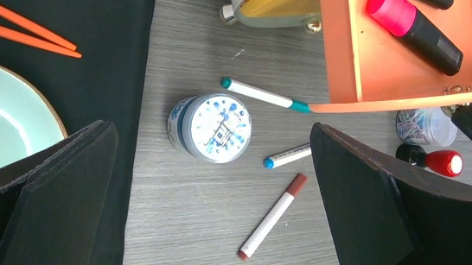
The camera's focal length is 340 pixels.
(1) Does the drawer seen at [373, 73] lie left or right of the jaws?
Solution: right
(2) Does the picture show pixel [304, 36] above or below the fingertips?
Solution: above
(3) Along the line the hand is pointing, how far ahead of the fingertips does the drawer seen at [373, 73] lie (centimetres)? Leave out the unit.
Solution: 8.4
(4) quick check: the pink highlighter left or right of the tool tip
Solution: right
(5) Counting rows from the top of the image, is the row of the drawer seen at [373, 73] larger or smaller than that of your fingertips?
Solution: smaller
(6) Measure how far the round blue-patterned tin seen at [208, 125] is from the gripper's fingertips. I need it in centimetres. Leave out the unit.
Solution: 15.6
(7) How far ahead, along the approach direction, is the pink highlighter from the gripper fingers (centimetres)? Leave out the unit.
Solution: 11.0
